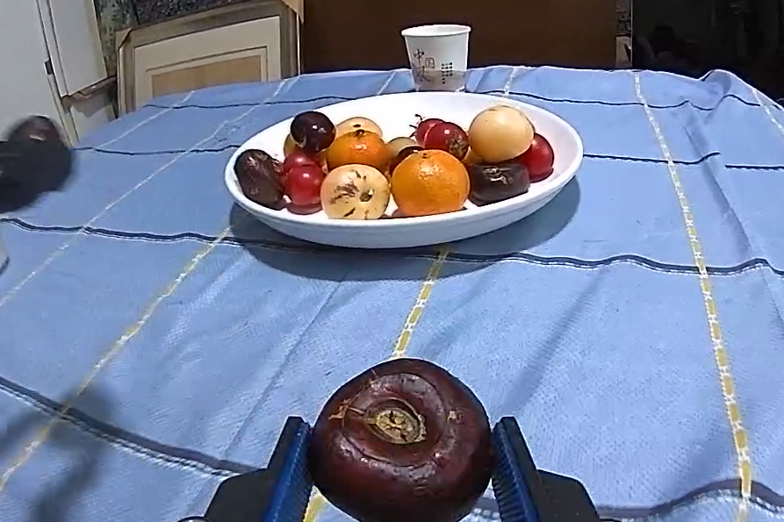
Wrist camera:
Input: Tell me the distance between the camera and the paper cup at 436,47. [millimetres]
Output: Estimated at 513 mm.
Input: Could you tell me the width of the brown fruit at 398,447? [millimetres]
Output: Close to 40 mm.
